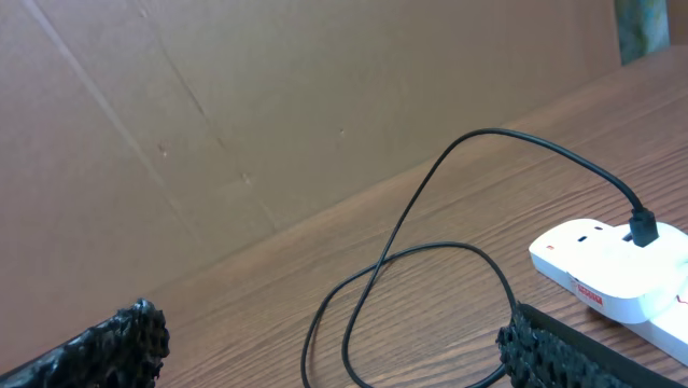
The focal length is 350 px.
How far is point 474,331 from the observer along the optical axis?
0.968ft

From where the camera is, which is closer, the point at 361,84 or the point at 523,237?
the point at 523,237

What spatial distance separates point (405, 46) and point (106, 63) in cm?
47.6

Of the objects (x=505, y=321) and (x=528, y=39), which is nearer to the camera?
(x=505, y=321)

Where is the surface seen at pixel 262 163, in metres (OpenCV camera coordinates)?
(-0.144, -0.054, 0.611)

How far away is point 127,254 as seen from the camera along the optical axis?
0.665 m

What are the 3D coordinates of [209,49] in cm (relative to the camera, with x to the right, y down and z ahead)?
(-21.2, -22.8, 54.2)

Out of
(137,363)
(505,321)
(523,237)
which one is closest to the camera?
(137,363)

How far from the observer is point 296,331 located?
0.399 meters

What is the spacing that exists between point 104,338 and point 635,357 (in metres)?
0.295

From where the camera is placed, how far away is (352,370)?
0.315 meters

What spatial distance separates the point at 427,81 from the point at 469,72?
70mm

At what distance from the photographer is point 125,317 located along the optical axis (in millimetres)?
78

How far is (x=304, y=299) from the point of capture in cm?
44.4

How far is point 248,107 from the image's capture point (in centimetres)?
57.6

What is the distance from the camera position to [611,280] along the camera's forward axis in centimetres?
22.2

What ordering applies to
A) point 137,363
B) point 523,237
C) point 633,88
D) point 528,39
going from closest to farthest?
1. point 137,363
2. point 523,237
3. point 633,88
4. point 528,39

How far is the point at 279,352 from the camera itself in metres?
0.382

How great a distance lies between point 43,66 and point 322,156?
46.5 centimetres

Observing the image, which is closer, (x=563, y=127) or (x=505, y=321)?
(x=505, y=321)

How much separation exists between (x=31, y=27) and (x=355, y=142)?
531mm

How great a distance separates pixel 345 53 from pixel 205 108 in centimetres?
24.7

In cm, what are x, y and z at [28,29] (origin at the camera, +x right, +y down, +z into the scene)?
(-48.3, -25.2, 52.4)
